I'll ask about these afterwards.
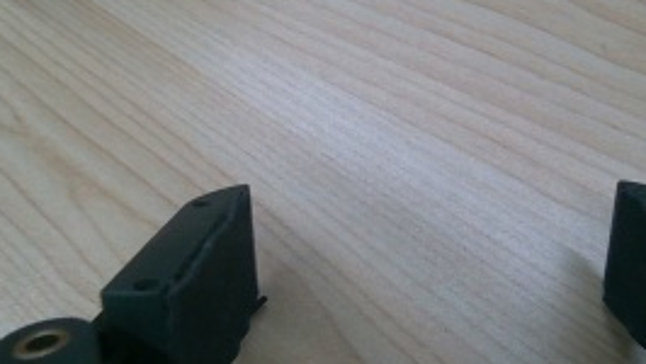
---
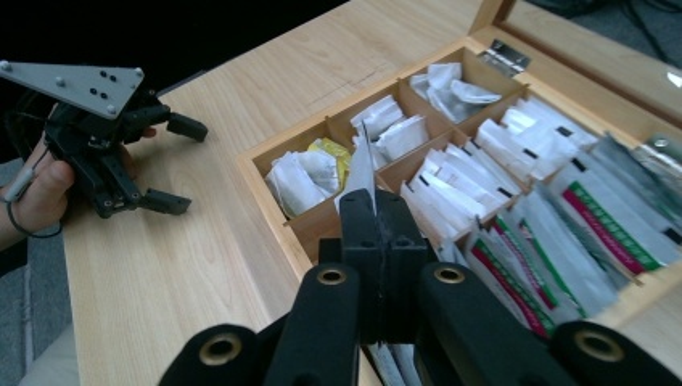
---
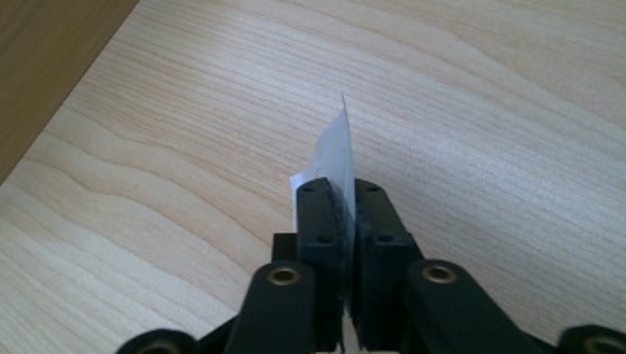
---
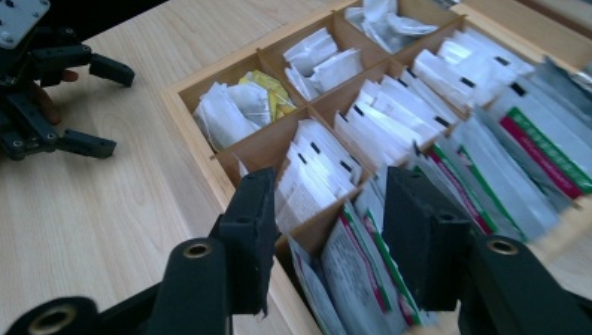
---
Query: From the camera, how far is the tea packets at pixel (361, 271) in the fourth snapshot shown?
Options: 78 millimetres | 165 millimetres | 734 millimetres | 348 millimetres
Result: 165 millimetres
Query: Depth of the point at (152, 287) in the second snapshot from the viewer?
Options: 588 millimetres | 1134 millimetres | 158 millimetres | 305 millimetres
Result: 305 millimetres
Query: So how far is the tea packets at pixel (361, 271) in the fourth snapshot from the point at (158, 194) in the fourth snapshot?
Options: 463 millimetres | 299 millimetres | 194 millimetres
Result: 194 millimetres
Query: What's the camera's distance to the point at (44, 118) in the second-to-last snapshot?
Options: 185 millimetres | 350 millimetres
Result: 185 millimetres
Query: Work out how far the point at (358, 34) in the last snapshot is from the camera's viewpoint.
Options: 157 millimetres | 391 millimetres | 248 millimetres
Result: 248 millimetres
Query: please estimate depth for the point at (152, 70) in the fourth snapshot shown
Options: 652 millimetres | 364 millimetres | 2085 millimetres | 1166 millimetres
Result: 364 millimetres
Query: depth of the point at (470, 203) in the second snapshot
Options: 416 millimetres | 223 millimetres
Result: 223 millimetres
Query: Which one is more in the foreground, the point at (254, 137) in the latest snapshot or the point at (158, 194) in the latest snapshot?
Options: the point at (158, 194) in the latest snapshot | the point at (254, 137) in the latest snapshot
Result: the point at (254, 137) in the latest snapshot
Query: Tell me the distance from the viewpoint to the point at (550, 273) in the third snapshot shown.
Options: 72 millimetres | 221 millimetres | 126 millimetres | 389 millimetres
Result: 126 millimetres
